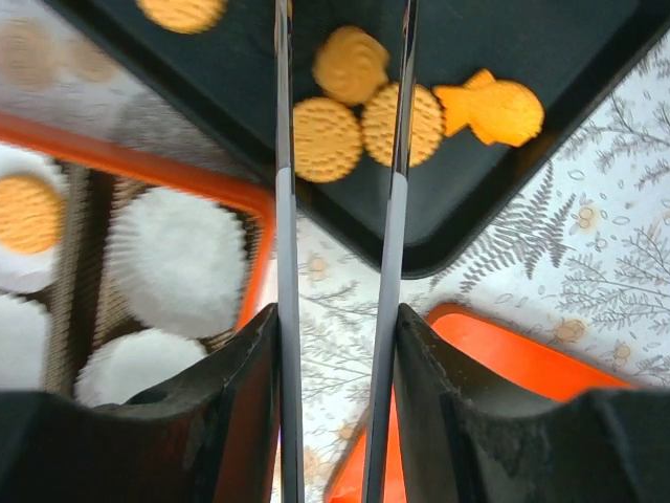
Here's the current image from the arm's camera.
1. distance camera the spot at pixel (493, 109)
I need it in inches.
10.1 inches or so.
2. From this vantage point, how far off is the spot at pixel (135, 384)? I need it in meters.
Around 0.315 meters.
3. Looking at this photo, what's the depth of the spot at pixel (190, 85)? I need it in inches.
10.6 inches.
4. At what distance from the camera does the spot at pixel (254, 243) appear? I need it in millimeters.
268 millimeters or so.
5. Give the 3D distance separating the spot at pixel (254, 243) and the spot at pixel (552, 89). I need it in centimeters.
approx 20.0 centimeters
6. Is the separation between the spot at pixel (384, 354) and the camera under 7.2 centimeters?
No.
